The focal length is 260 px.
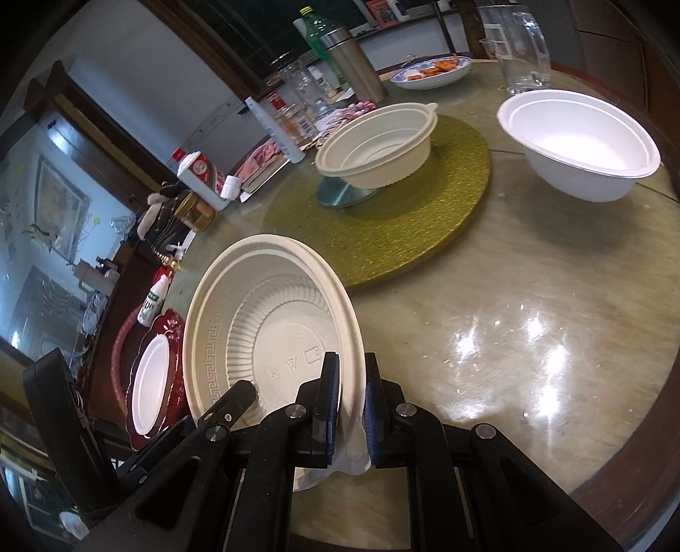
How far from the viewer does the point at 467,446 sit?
0.066 metres

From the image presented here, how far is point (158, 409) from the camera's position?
0.200 meters

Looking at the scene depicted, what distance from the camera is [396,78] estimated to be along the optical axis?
41.4 cm

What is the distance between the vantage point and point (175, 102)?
44.74 inches

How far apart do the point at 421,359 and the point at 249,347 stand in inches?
5.13

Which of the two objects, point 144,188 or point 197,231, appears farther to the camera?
point 144,188

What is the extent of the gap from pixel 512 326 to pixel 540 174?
0.412ft

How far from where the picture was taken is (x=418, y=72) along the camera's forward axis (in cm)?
41.6

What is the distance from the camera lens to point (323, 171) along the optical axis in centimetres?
25.3

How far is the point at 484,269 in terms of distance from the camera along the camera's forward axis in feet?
0.648

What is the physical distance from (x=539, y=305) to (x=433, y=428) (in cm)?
15.2

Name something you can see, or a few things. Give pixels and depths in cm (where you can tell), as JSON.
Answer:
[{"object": "small blue dish", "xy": [344, 197], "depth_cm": 30.1}, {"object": "round gold mat", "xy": [382, 221], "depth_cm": 25.4}, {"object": "white bowl", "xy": [582, 144]}]

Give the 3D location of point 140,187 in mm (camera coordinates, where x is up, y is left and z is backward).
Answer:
(675, 1321, -1179)

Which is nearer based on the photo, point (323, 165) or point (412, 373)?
point (412, 373)

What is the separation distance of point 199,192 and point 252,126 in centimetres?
129.8

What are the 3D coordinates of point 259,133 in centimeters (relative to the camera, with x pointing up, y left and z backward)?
(106.5, 58.4, -145.3)

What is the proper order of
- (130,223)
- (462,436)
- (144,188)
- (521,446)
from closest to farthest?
(462,436) → (521,446) → (130,223) → (144,188)

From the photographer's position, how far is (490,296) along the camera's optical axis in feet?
0.608
